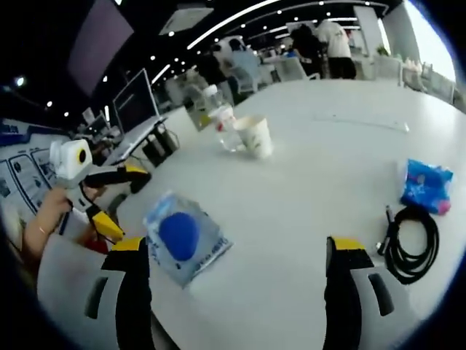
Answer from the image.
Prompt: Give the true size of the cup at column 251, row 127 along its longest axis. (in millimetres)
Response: Taking its longest dimension, the cup at column 251, row 127 measures about 99 mm.

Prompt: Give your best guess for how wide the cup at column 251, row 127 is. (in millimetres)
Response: The cup at column 251, row 127 measures 58 mm across.

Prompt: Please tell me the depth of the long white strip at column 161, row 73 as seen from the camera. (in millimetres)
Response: The distance between the lens and the long white strip at column 161, row 73 is 3840 mm.

